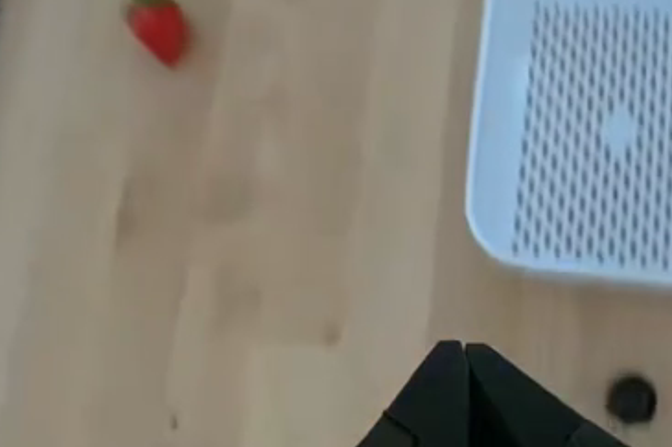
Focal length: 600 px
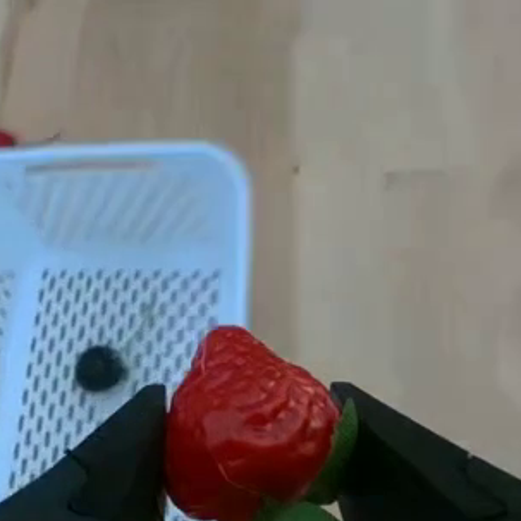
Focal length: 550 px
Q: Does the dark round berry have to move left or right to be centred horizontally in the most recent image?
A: right
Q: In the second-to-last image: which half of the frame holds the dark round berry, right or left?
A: right
